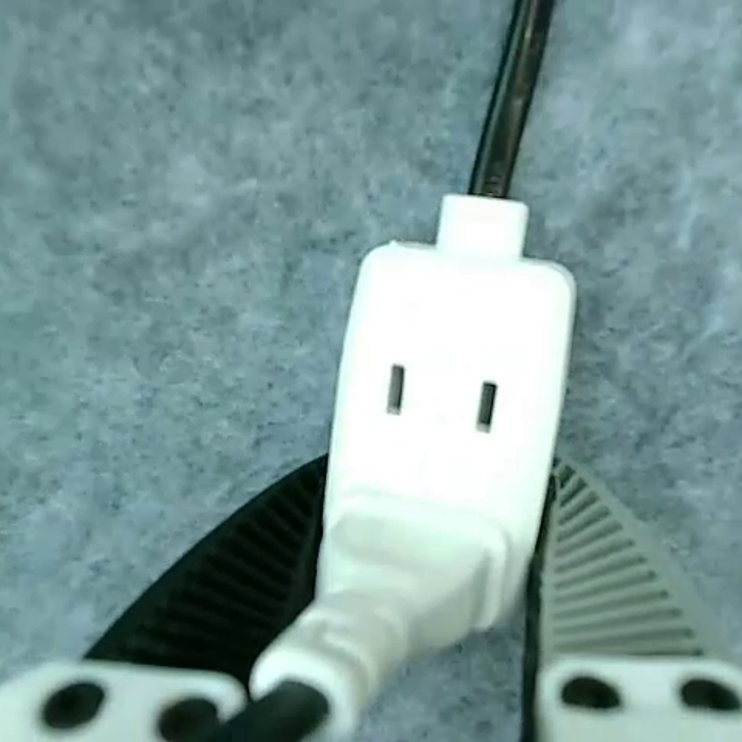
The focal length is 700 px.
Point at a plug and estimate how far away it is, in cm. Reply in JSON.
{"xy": [452, 387], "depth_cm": 9.4}
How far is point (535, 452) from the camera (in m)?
0.094
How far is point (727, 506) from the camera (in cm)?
12.6
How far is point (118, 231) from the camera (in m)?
0.106
